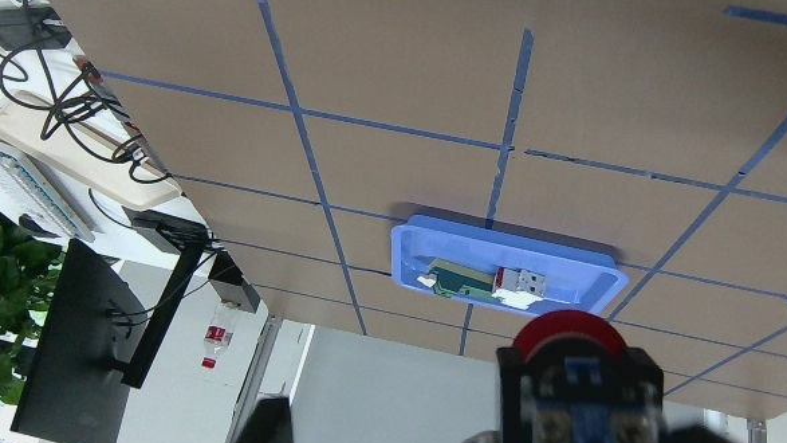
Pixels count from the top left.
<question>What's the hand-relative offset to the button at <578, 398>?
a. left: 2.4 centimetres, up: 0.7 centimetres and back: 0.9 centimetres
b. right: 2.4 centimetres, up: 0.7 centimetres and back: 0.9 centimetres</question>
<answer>b.</answer>
